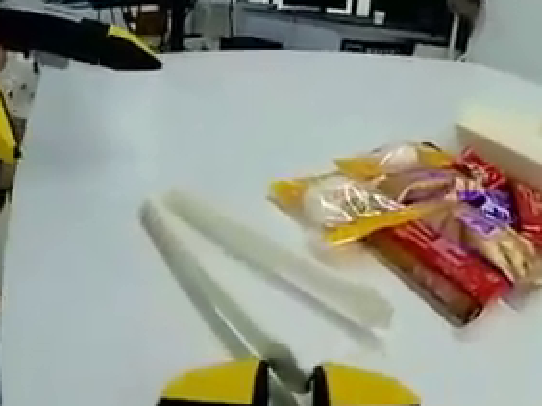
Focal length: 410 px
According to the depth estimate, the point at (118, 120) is 0.344 meters from the camera.
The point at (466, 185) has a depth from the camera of 0.234 meters.
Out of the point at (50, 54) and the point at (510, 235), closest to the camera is the point at (510, 235).
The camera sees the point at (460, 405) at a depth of 0.115 meters.
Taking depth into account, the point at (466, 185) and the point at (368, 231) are 0.097 meters apart.
